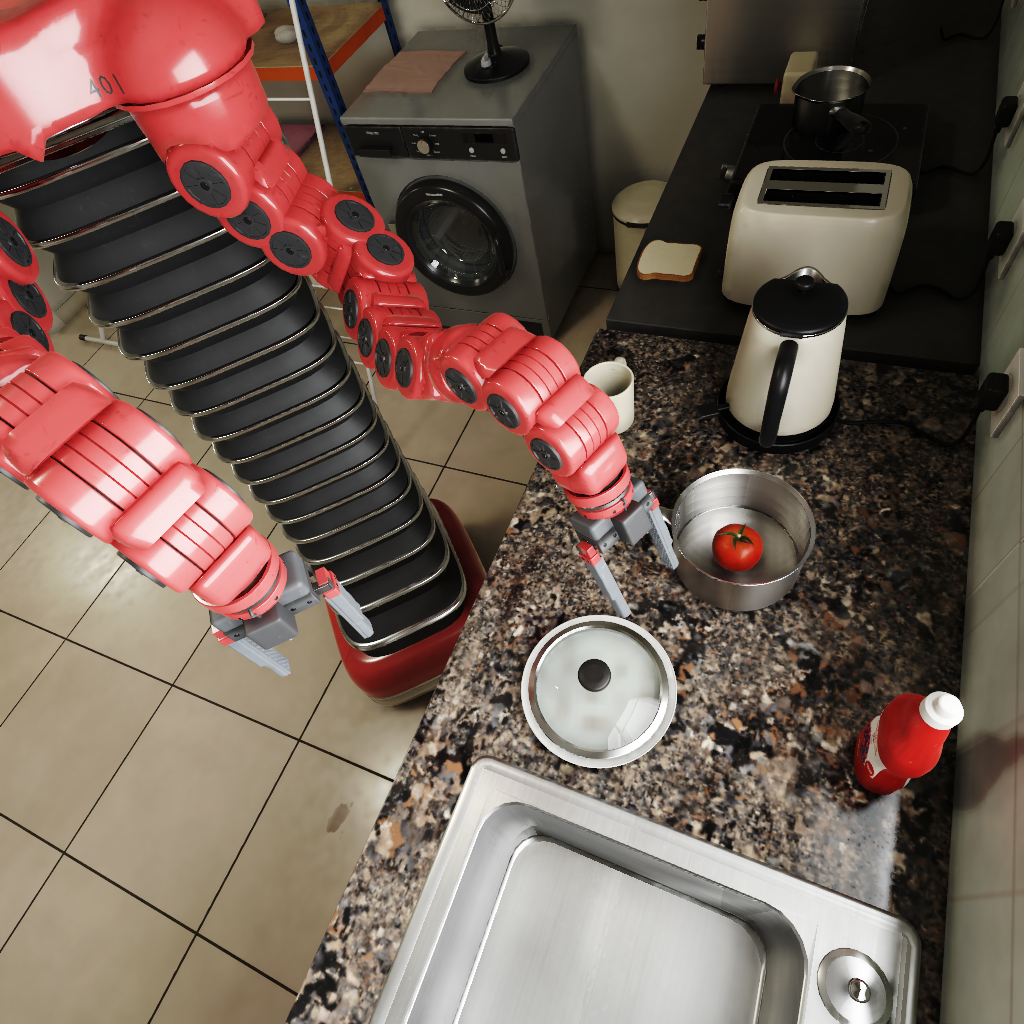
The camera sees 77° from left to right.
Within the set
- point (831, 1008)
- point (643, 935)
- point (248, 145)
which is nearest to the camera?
point (831, 1008)

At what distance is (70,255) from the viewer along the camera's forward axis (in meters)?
0.93

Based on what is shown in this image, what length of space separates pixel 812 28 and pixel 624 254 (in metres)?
1.03

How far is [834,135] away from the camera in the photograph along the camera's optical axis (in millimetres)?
1286

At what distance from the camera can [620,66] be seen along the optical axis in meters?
2.14

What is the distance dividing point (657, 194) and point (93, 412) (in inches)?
89.59

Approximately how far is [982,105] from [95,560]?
2.90 metres

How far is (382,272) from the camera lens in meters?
0.81

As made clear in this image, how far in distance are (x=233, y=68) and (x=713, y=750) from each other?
92.7 centimetres

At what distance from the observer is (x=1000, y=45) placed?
1455 millimetres

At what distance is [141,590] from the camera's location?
2.24 meters

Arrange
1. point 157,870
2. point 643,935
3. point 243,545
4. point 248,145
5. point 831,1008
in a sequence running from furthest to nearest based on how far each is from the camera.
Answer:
point 157,870 > point 643,935 > point 248,145 > point 831,1008 > point 243,545

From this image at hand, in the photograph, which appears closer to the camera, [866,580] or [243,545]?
[243,545]

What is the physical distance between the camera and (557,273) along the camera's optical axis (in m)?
2.40

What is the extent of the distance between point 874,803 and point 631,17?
2273mm

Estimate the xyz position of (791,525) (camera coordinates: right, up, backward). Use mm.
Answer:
(388, -19, -892)

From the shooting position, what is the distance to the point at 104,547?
2.38 m

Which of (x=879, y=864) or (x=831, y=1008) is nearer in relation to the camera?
(x=831, y=1008)

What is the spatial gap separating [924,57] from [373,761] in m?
2.22

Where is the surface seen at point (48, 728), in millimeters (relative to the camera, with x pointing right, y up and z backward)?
(-1453, -679, -2015)

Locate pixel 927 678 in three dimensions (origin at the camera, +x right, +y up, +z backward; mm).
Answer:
(504, -202, -779)

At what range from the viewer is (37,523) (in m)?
2.52
